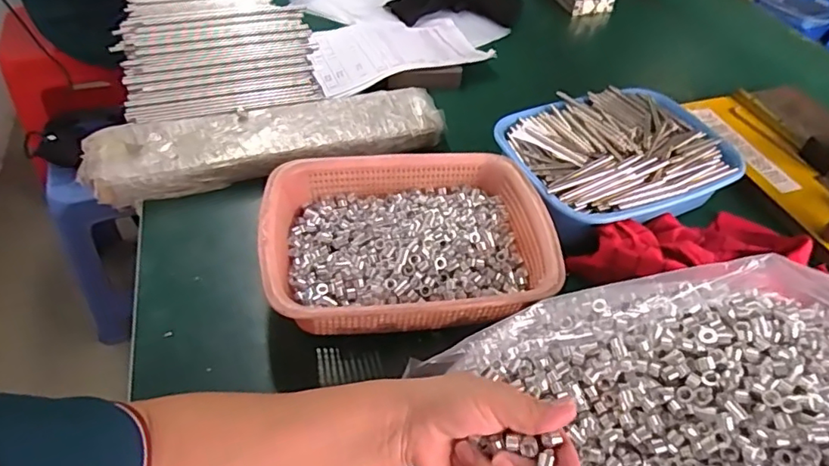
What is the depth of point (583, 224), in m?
0.661
